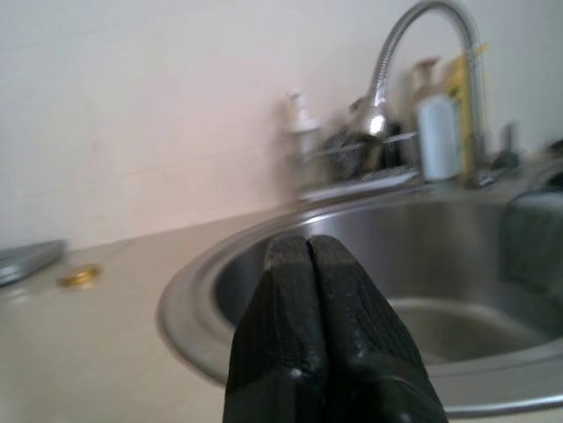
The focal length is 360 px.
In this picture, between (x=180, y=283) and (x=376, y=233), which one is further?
(x=376, y=233)

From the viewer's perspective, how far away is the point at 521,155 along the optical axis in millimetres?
632

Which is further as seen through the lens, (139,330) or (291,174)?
(291,174)

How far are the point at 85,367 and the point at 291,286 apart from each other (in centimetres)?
25.2

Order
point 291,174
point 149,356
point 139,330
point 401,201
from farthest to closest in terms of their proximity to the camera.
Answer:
point 291,174, point 401,201, point 139,330, point 149,356

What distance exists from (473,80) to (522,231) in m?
0.22

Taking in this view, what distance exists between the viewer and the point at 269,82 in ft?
1.98

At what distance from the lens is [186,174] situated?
631 mm

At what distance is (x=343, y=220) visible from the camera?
1.804 ft

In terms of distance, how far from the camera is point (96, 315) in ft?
1.12

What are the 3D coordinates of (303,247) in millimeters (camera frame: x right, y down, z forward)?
(5, 8, 84)

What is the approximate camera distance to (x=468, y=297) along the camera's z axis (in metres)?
0.50

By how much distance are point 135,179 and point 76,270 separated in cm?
20.3

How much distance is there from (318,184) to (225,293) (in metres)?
0.27

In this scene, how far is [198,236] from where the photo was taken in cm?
56.0

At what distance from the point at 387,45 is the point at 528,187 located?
0.28 m

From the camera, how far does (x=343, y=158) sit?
0.57 metres

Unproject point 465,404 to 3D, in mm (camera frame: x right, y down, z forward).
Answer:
(77, 82, 151)

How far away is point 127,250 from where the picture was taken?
56.7 centimetres

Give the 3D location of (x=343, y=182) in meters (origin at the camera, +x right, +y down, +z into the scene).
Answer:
(0.096, -0.045, 0.575)

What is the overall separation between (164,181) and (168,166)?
0.03 m

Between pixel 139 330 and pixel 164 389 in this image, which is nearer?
pixel 164 389

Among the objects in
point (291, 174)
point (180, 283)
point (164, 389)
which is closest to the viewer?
point (164, 389)
